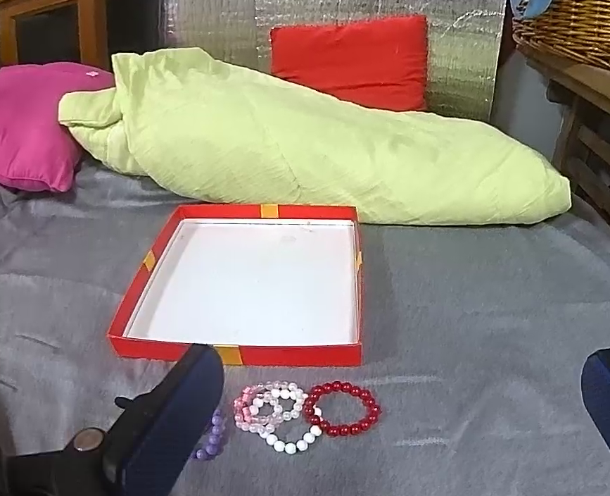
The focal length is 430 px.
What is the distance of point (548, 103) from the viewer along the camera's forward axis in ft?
3.48

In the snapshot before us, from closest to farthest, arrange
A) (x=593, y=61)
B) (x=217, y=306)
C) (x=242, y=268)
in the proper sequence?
(x=217, y=306)
(x=242, y=268)
(x=593, y=61)

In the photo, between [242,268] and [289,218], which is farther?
[289,218]

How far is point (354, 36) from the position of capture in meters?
1.01

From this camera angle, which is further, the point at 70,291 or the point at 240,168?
the point at 240,168

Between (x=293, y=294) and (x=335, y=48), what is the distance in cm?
77.6

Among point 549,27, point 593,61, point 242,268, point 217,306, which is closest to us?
point 217,306

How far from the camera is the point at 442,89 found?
1.07m

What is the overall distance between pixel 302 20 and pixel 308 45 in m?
0.10

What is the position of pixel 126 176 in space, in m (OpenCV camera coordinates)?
(-0.332, -0.122, 0.737)

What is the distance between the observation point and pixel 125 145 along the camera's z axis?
66.5 cm

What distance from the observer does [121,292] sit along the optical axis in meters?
0.52

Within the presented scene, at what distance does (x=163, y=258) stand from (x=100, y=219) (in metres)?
0.21

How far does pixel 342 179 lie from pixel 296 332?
257 millimetres

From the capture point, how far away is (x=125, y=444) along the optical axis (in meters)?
0.07

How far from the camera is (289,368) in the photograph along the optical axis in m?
0.41

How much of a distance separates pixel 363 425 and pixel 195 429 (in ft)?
0.93

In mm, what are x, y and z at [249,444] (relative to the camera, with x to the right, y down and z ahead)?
(-54, 168, 346)

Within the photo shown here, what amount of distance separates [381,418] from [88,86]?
0.83 m

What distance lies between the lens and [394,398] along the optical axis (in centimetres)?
37.6

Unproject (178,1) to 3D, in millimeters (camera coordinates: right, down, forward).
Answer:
(-403, -691, 1072)

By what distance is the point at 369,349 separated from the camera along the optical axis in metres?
0.43

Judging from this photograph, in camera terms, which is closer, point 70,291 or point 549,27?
point 70,291
